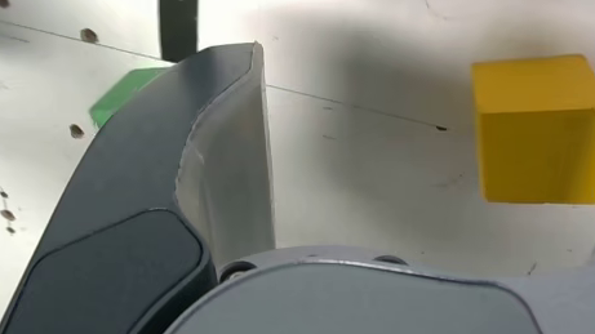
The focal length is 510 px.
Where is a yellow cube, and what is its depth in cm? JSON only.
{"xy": [542, 107], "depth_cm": 16.6}
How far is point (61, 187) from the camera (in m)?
0.325
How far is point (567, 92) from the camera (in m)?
0.170
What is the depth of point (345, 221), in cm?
26.8
